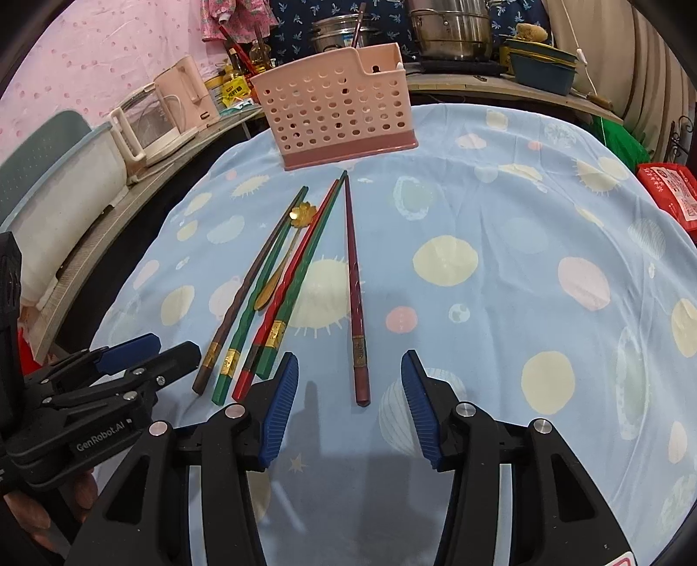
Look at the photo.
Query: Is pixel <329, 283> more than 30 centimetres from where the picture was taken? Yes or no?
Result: No
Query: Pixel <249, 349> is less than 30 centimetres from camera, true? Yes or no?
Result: Yes
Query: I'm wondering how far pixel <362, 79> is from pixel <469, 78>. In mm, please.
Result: Approximately 544 millimetres
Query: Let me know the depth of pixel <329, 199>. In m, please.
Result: Approximately 0.258 metres
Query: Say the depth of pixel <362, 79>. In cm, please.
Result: Approximately 23.7 centimetres
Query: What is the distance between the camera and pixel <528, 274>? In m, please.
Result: Approximately 0.154 metres
